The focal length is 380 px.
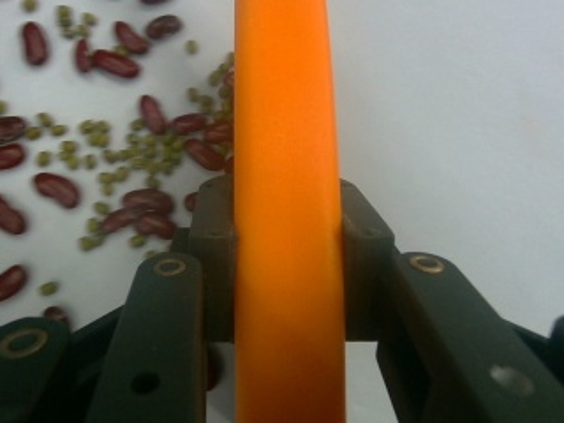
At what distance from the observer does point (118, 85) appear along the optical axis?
0.137 m

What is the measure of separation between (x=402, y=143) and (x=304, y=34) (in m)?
0.106

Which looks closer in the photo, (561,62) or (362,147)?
(362,147)

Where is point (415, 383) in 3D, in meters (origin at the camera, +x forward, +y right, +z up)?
(0.068, 0.023, -0.030)

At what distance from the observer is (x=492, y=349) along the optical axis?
54 millimetres

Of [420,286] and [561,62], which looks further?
[561,62]

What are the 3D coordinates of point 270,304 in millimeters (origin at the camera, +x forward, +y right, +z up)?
(73, -2, -18)

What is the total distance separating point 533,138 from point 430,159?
6.4 centimetres

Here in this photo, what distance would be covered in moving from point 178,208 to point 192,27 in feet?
0.247

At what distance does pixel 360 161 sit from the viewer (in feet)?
0.541

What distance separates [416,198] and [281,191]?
0.370ft

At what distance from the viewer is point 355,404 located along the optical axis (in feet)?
0.470

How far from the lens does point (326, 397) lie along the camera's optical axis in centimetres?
7.2

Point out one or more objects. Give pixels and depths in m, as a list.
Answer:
- orange handle (288,177): 0.074 m

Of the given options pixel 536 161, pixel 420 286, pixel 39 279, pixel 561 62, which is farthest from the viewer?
pixel 561 62

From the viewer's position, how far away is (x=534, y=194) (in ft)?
0.636

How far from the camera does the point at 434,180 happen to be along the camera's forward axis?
6.91 inches

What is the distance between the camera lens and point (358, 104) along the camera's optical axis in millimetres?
170
